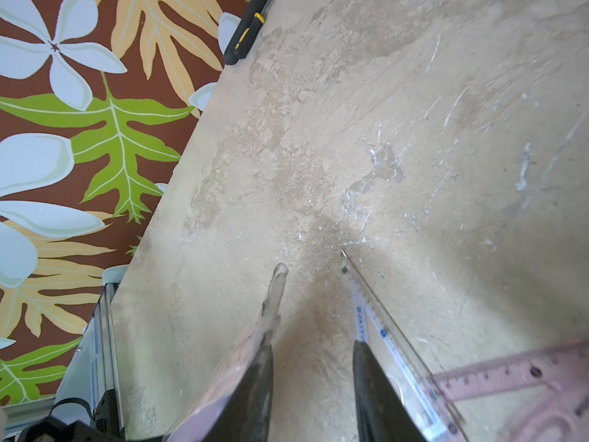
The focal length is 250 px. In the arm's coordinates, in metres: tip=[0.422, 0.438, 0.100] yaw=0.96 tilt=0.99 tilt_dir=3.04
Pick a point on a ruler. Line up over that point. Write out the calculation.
Ruler: at (385, 333)
Spot straight below the gripper: (395, 341)
Error right in the image ~ -0.006 m
Error up in the image ~ 0.005 m
Image right, in the arm's axes = (cos(yaw), sin(yaw)) = (cos(0.96), sin(0.96)) = (0.574, 0.819)
Image up, in the arm's axes = (-sin(yaw), cos(yaw)) = (-0.819, 0.574)
Move = error right * image right + error up * image up = -0.006 * (0.574, 0.819) + 0.005 * (-0.819, 0.574) = (-0.008, -0.002) m
Target = tip + move = (0.422, 0.438) + (-0.008, -0.002) = (0.414, 0.436) m
Distance to move = sqrt((-0.008)**2 + (-0.002)**2) = 0.008 m
Lined up to begin with (within 0.02 m)? 0.008 < 0.02, so yes
